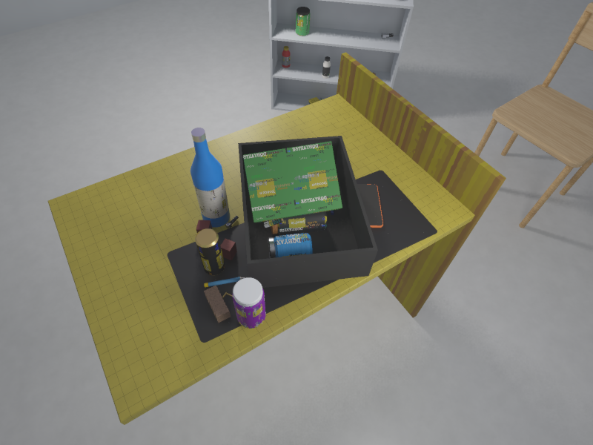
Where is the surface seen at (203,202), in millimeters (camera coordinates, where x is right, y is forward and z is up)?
(-236, 997, 52)

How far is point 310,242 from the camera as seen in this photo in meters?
0.98

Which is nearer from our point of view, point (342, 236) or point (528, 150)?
point (342, 236)

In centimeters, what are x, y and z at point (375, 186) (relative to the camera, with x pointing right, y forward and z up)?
(23.7, 117.7, 10.8)

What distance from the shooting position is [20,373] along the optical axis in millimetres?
1503

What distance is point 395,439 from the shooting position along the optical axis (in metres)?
1.40

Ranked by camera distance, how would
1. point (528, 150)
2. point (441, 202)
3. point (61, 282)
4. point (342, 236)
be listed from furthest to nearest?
point (528, 150) → point (61, 282) → point (441, 202) → point (342, 236)

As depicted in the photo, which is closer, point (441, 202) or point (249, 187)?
point (249, 187)

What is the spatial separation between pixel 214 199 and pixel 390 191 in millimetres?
523

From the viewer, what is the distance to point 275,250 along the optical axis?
0.97m

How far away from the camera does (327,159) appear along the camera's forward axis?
3.081 feet

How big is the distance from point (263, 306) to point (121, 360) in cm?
33.1

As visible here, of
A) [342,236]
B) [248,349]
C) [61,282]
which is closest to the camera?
[248,349]

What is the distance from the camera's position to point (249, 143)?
3.645ft

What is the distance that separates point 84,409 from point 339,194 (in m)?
1.25

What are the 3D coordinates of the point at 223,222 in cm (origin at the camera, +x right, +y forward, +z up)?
(-20.0, 107.7, -0.1)

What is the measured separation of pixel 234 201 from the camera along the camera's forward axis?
113.7 cm

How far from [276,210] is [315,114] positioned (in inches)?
23.15

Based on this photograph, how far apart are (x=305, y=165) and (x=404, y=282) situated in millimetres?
896

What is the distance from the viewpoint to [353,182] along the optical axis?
103.2cm

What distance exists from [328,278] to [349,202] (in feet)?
0.77

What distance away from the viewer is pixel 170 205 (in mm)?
1122

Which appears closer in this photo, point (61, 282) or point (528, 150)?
point (61, 282)
